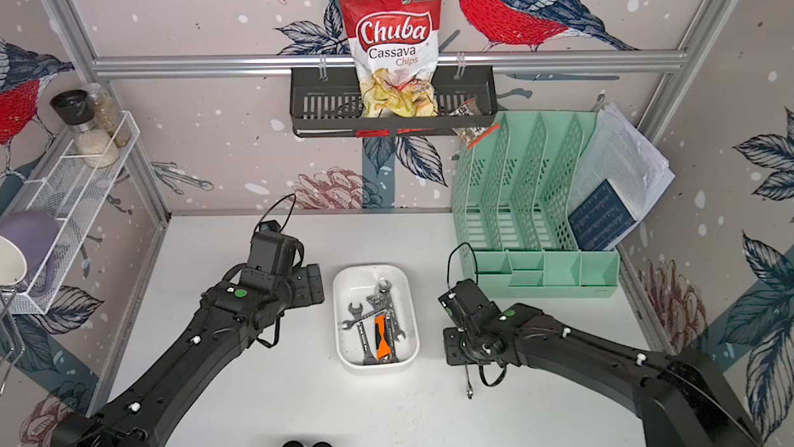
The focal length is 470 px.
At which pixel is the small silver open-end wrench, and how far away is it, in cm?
(350, 324), 100.5 cm
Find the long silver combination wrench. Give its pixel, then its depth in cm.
(368, 360), 96.2 cm
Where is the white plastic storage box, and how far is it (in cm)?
(376, 310), 102.5 cm
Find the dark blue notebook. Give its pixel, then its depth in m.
(603, 215), 1.040 m
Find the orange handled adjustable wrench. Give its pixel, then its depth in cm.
(384, 349), 96.7 cm
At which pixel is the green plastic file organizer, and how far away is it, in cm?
(512, 238), 117.9 cm
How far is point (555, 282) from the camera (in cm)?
103.7
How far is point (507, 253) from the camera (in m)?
1.034
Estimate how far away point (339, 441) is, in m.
0.857
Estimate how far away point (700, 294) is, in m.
0.945
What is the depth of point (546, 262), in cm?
103.1
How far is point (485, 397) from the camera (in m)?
0.873
